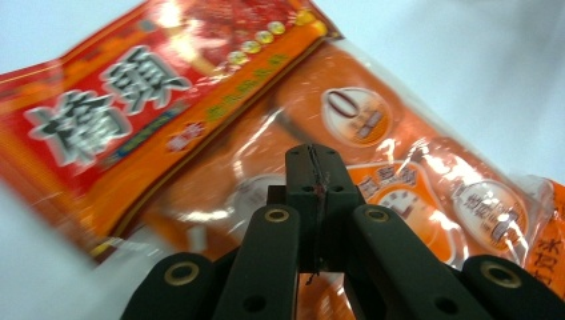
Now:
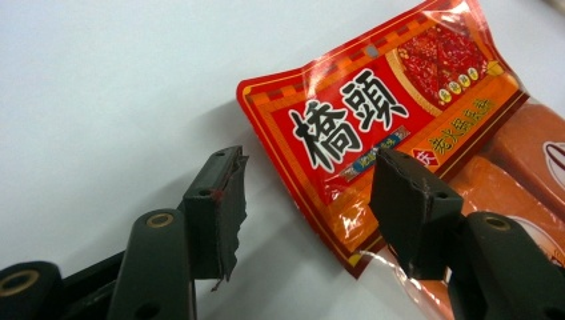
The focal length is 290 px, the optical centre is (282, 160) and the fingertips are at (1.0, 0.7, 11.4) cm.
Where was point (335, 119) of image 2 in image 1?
[98, 107]
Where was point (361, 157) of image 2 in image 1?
[127, 142]
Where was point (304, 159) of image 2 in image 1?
[52, 156]
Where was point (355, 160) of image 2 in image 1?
[120, 146]
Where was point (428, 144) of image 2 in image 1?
[204, 114]
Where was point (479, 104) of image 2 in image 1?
[273, 60]
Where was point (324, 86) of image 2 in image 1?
[85, 73]
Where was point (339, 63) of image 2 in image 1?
[105, 45]
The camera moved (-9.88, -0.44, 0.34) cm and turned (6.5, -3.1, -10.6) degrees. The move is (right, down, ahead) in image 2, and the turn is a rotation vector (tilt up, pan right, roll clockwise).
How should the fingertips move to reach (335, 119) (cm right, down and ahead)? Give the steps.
In image 1: (98, 107)
Lens distortion: small
Without the rotation = (98, 107) rotated by (-6.5, 3.1, 10.6) degrees = (132, 112)
Shift in x = 132 - 335 = -203 px
Pixels from centre = 132 - 282 = -150 px
Depth = (focal length · move right - pixels from centre · move ahead) / shift = (290 · (-9.88) - (-150) · 0.34) / (-203) = (-2865.2 - (-51)) / (-203) = -2814.2 / (-203) = 13.9 cm
Right of the camera = (x - centre x) · depth / focal length = (335 - 282) · 13.9 / 290 = 2.5 cm
Down from the camera = (y - centre y) · depth / focal length = (119 - 160) · 13.9 / 290 = -2.0 cm
Offset = (right, down, depth) - fingertips = (2.5, -2.0, 13.9) - (1.0, 0.7, 11.4) = (1.5, -2.7, 2.5) cm
Would closing now pinch that exact spot? no
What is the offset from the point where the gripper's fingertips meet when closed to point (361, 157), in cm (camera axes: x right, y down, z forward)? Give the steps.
In image 1: (127, 142)
Lens distortion: small
Without the rotation = (127, 142) rotated by (-6.5, 3.1, 10.6) degrees = (150, 149)
Shift in x = 150 - 361 = -211 px
Pixels from centre = 150 - 282 = -132 px
Depth = (focal length · move right - pixels from centre · move ahead) / shift = (290 · (-9.88) - (-132) · 0.34) / (-211) = (-2865.2 - (-44.88)) / (-211) = -2820.32 / (-211) = 13.4 cm
Right of the camera = (x - centre x) · depth / focal length = (361 - 282) · 13.4 / 290 = 3.7 cm
Down from the camera = (y - centre y) · depth / focal length = (157 - 160) · 13.4 / 290 = -0.1 cm
Offset = (right, down, depth) - fingertips = (3.7, -0.1, 13.4) - (1.0, 0.7, 11.4) = (2.7, -0.8, 2.0) cm
Would closing now pinch that exact spot? no
